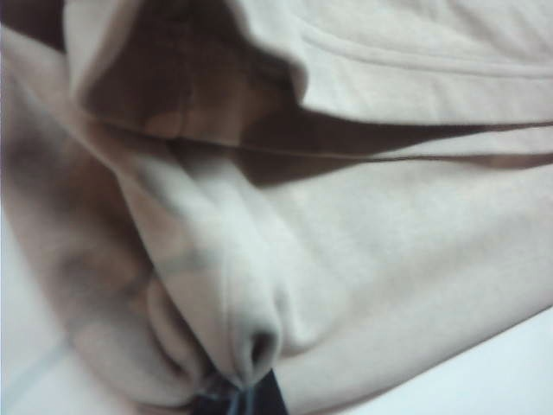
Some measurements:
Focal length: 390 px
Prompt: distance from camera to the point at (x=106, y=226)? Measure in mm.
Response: 112 millimetres.

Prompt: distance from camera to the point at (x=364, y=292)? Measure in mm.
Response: 130 millimetres.

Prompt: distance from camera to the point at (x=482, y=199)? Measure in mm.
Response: 156 millimetres.

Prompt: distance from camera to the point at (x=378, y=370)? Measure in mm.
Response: 129 millimetres.

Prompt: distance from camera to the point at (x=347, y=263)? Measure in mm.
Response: 130 millimetres.

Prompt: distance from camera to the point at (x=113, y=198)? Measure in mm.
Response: 113 millimetres.

